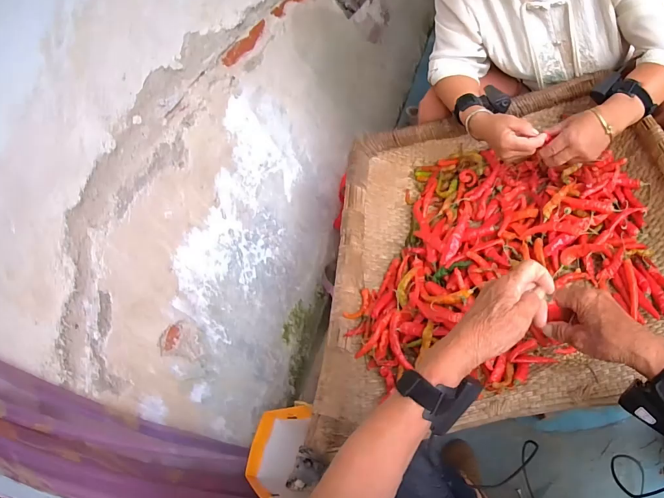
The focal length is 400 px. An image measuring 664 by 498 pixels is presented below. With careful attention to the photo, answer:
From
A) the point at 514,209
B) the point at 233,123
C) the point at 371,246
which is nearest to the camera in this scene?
the point at 514,209

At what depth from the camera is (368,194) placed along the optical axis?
2.555 ft

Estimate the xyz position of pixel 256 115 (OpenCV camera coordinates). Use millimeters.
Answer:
(-193, -308, 894)

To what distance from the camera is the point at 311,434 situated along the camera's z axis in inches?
20.83

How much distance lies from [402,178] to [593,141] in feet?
1.373

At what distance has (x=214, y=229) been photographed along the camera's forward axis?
2.577 ft

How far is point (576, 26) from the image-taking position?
0.548 meters

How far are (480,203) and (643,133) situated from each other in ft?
1.052

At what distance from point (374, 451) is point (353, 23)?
136.9 centimetres

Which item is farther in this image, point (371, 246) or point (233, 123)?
point (233, 123)

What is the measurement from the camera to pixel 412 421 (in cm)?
31.8

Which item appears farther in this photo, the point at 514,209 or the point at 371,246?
the point at 371,246

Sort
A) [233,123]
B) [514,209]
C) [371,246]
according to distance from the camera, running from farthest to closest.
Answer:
1. [233,123]
2. [371,246]
3. [514,209]

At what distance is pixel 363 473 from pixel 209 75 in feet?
2.626

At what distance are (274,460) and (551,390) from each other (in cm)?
53.9

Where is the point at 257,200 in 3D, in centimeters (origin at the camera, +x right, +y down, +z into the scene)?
(-17.1, -10.9, 89.2)

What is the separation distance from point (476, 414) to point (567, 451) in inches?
14.35

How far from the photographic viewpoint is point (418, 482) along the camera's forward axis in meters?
0.370

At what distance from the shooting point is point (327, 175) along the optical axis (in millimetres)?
1113

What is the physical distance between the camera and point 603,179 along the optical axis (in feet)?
1.765

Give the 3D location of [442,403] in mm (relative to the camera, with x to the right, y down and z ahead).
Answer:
(95, 138, 328)

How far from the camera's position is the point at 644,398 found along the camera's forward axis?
0.908 feet
